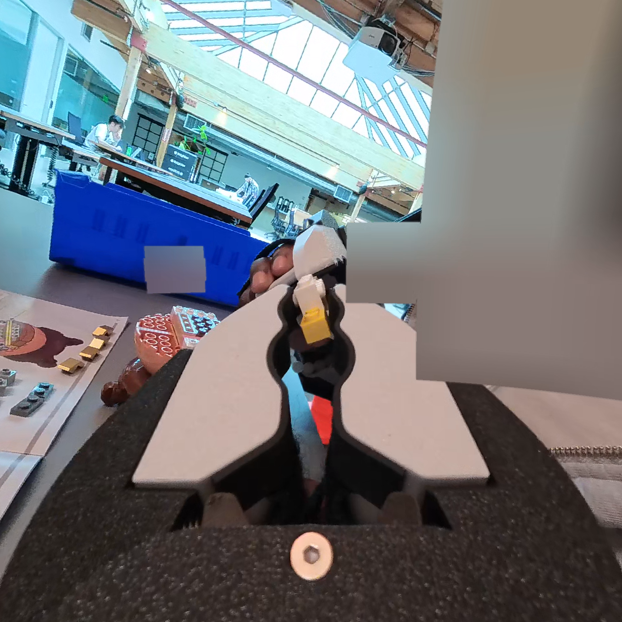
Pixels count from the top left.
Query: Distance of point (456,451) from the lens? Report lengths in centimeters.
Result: 6.8 centimeters
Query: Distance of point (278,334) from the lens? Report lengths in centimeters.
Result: 10.0 centimeters
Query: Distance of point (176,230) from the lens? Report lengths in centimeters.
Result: 44.1 centimeters
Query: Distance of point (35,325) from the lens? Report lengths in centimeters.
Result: 28.1 centimeters
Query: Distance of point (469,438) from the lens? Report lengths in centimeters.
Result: 7.0 centimeters
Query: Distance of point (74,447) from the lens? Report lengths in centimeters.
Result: 18.7 centimeters
